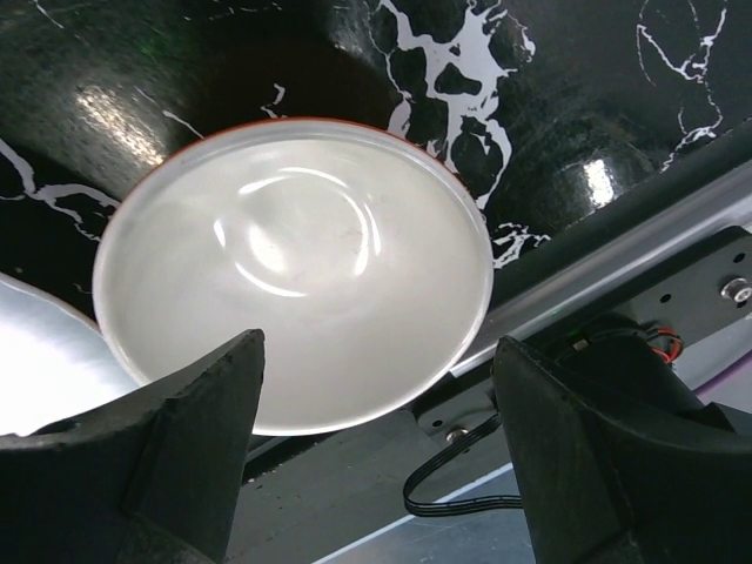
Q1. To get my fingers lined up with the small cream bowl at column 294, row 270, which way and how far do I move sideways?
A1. left by 1.2 inches

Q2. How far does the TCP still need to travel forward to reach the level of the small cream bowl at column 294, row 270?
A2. around 1.5 inches

